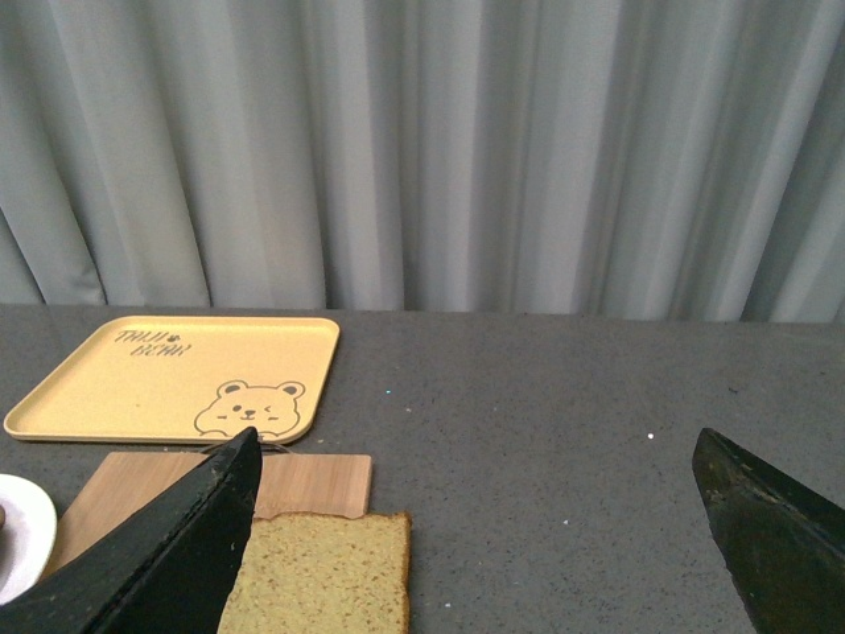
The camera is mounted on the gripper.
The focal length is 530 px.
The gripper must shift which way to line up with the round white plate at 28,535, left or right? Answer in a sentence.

The lateral correction needed for the round white plate at 28,535 is to the left.

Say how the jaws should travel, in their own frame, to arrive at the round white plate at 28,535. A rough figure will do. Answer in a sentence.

The fingertips will meet the round white plate at 28,535 after a gripper-frame move of 12 inches left, 10 inches down and 7 inches forward.

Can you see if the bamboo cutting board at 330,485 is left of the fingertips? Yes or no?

yes

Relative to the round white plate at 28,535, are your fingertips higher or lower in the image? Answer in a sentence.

The fingertips are higher in the image.

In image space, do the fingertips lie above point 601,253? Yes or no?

No.

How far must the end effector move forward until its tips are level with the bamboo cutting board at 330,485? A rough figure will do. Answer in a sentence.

The axial distance from the jaws to the bamboo cutting board at 330,485 is 9 inches.

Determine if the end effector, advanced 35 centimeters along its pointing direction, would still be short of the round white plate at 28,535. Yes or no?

no

